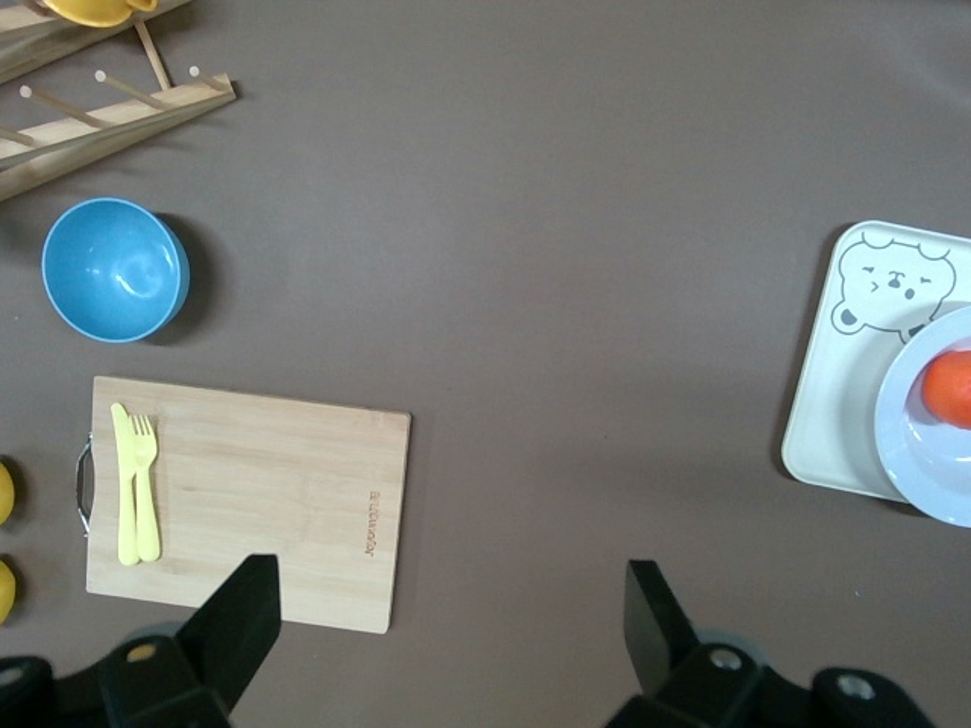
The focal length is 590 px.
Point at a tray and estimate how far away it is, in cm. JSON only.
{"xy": [895, 276], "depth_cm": 57.8}
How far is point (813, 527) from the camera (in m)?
0.61
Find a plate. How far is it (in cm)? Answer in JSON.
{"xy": [926, 454], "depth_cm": 59.4}
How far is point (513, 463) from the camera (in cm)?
61.0
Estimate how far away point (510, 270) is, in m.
0.59
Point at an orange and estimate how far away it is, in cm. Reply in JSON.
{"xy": [945, 390], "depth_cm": 55.0}
